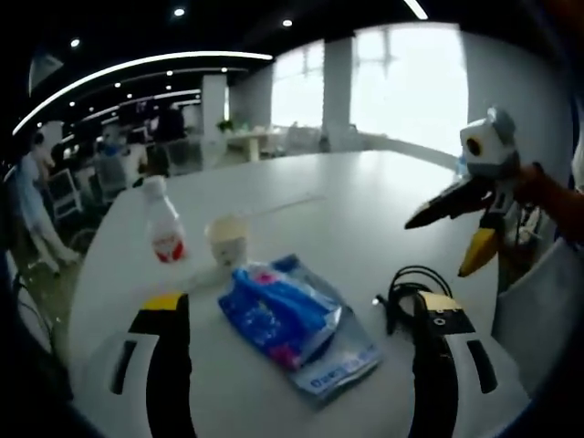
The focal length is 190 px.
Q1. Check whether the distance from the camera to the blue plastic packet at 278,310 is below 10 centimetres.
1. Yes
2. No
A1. 2

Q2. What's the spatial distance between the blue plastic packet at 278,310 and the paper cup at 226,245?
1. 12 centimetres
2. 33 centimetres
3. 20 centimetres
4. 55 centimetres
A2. 1

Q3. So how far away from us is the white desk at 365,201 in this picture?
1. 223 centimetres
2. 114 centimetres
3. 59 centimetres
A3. 3

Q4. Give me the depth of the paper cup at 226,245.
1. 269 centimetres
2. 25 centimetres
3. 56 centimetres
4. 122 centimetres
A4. 2

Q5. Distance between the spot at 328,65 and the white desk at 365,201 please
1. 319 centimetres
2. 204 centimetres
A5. 1

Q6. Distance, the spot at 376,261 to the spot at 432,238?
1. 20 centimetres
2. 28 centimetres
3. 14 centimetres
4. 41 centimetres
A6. 1

